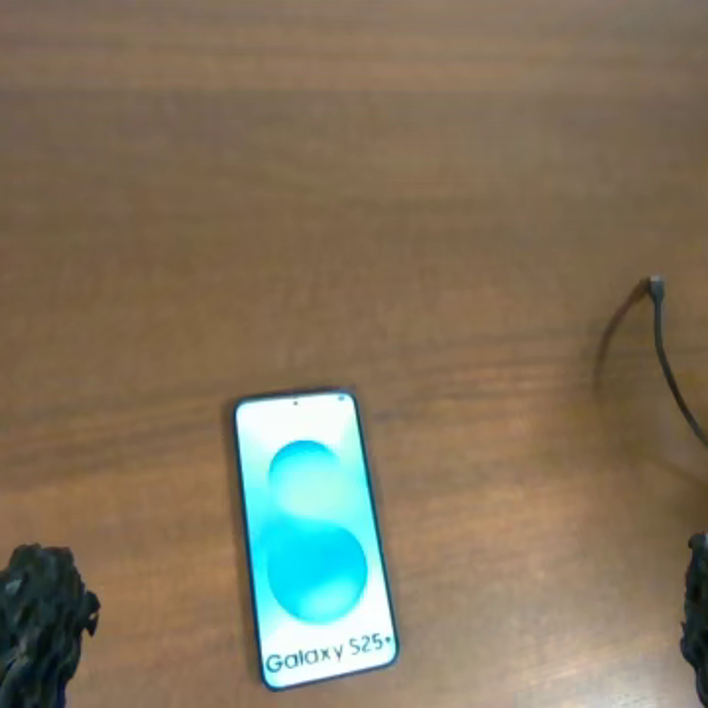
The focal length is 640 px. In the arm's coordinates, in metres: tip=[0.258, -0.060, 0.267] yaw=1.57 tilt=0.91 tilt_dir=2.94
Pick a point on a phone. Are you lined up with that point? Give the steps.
Phone: pixel (311, 524)
Spot straight below the gripper: (259, 627)
Error right in the picture ~ 0.024 m
Error up in the picture ~ 0.055 m
Picture right, in the arm's axes = (cos(yaw), sin(yaw)) = (cos(1.57), sin(1.57)) = (0.001, 1.000)
Picture up, in the arm's axes = (-sin(yaw), cos(yaw)) = (-1.000, 0.001)
Move = error right * picture right + error up * picture up = 0.024 * (0.001, 1.000) + 0.055 * (-1.000, 0.001) = (-0.055, 0.024) m
Goal = tip + move = (0.258, -0.060) + (-0.055, 0.024) = (0.203, -0.036) m
Length of the move = sqrt((-0.055)**2 + 0.024**2) = 0.060 m
Lined up (within 0.02 m)? 0.060 >= 0.02, so no
